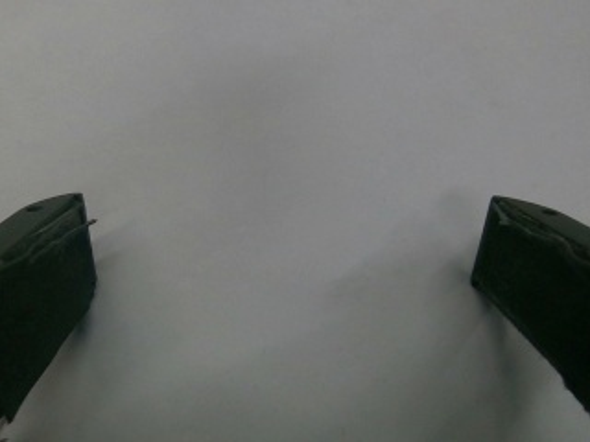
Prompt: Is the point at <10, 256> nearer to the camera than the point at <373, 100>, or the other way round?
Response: the point at <10, 256>

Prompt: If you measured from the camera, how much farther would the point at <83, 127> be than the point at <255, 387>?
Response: approx. 2.4 centimeters

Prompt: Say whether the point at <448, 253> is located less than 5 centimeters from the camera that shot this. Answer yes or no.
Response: no

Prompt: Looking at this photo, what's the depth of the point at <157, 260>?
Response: approx. 10.2 centimeters

